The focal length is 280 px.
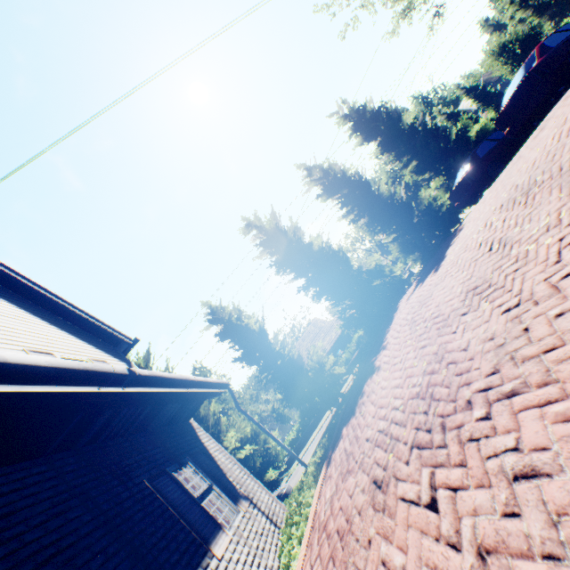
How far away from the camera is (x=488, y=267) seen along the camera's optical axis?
4164mm

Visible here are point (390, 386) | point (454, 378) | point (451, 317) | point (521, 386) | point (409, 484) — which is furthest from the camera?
point (390, 386)

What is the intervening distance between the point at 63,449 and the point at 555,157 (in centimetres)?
829

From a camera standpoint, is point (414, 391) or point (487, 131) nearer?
point (414, 391)

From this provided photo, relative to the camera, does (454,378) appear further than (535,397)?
Yes

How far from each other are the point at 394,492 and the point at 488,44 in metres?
34.4

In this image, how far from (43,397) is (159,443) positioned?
3.83 m

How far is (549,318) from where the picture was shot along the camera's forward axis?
232cm

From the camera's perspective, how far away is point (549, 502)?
1.45 meters

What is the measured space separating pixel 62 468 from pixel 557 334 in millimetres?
5514

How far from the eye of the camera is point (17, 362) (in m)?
2.33

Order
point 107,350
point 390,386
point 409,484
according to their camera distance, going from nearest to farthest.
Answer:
point 409,484 → point 390,386 → point 107,350

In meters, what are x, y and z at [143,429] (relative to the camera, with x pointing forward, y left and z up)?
(5.80, 2.87, -2.94)

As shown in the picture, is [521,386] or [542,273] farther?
[542,273]

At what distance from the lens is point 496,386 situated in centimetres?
243

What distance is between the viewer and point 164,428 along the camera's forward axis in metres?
6.59

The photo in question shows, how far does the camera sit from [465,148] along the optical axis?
17.5 m

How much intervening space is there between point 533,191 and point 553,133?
1751 millimetres

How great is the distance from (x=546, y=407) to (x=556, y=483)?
0.50 m

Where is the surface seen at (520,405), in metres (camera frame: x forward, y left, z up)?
(2.04, -1.68, -0.86)

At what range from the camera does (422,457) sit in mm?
2820

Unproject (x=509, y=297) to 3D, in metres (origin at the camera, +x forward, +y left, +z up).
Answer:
(3.13, -2.47, -0.13)

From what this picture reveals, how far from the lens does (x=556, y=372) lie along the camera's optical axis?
6.30ft
